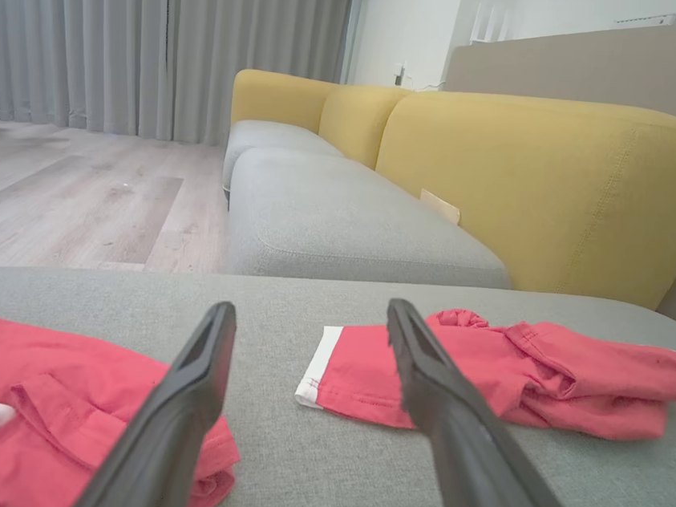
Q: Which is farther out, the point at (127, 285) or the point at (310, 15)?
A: the point at (310, 15)
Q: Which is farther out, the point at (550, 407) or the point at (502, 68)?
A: the point at (502, 68)
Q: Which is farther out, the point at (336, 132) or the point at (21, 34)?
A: the point at (21, 34)
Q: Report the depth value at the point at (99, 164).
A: 2.28 m
